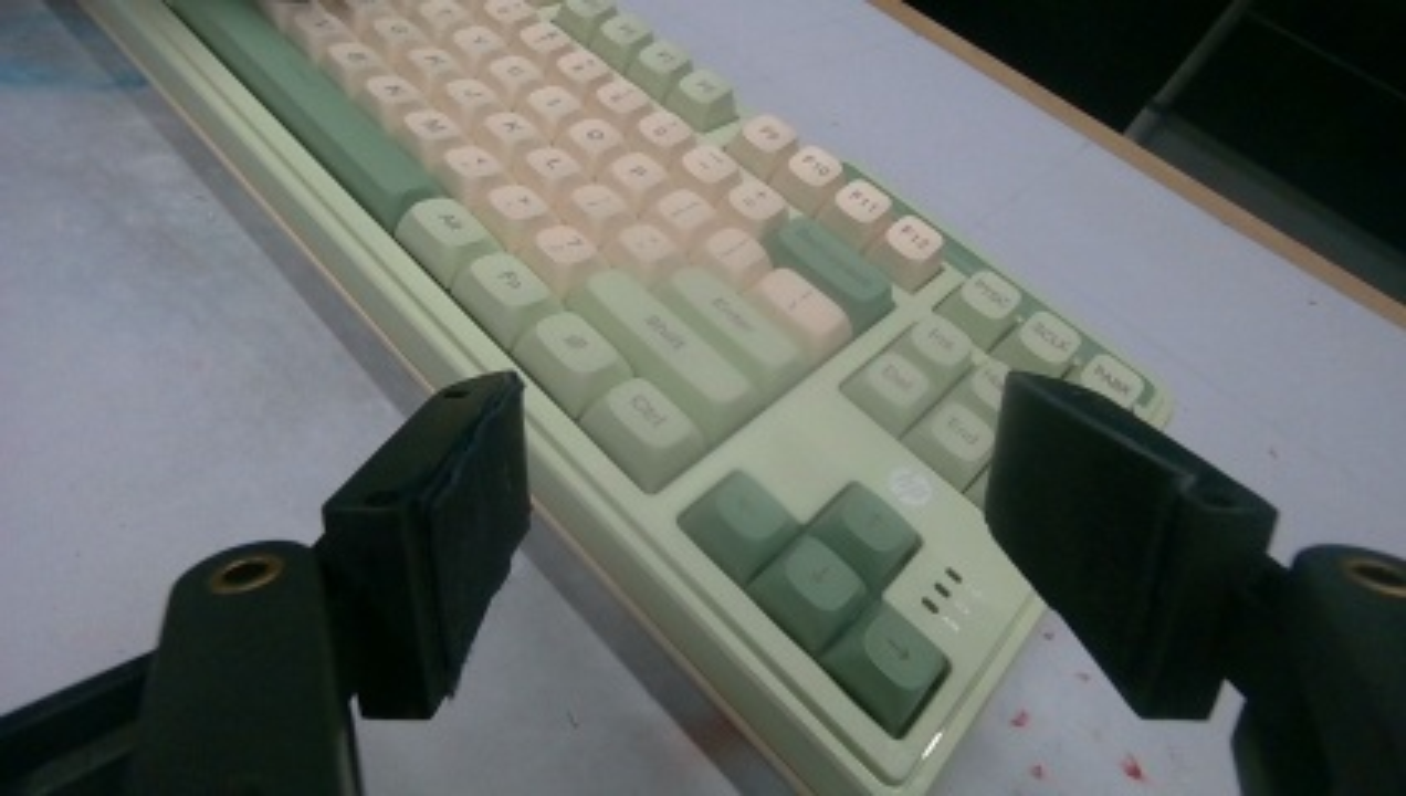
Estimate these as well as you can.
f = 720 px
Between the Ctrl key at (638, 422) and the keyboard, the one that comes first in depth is the Ctrl key.
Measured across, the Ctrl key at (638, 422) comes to 22 mm.
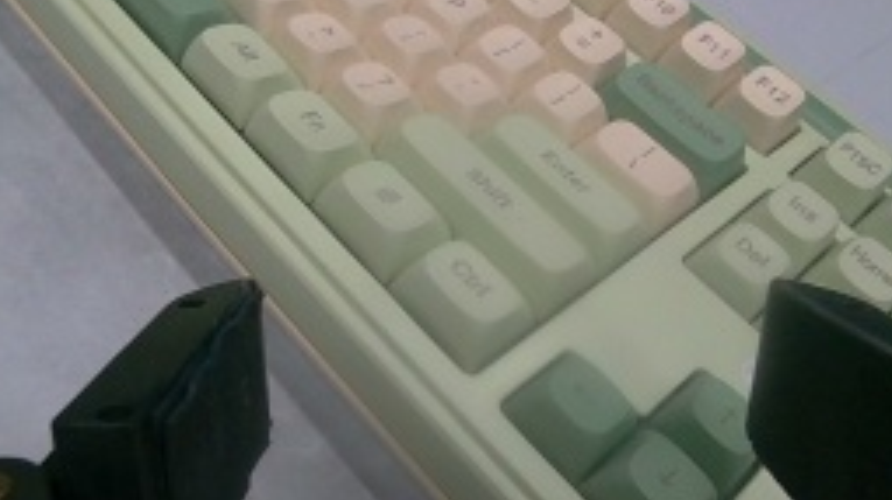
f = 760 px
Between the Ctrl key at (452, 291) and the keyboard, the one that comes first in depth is the Ctrl key.
